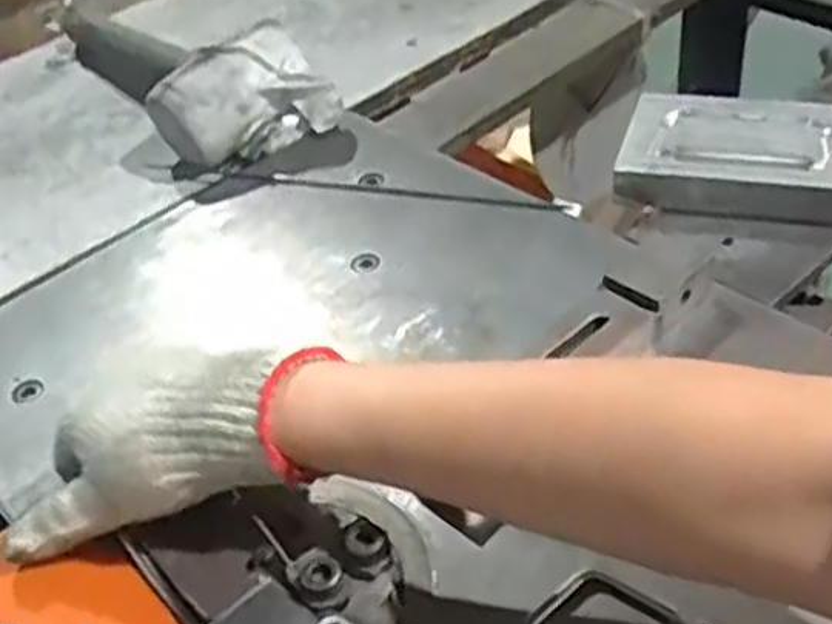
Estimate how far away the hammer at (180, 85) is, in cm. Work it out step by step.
Edges: (83, 67), (336, 89)
Physical size across the line of sight ~ 19.2 cm
Apparent size = sqrt((336 - 83)**2 + (89 - 67)**2) = 254 px
Focal length ~ 1000 px
Distance = focal length * physical size / apparent size = 1000 * 19.2 / 254 = 75.6 cm
